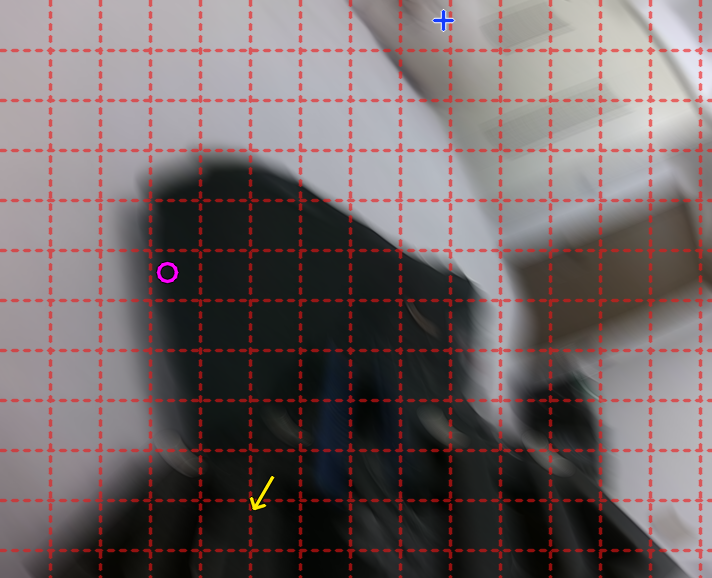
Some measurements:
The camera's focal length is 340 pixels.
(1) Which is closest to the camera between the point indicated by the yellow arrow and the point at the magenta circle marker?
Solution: The point indicated by the yellow arrow
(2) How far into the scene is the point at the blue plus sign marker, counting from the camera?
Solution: About 0.813m
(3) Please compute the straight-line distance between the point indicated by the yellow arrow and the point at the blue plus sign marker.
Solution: About 1.188m
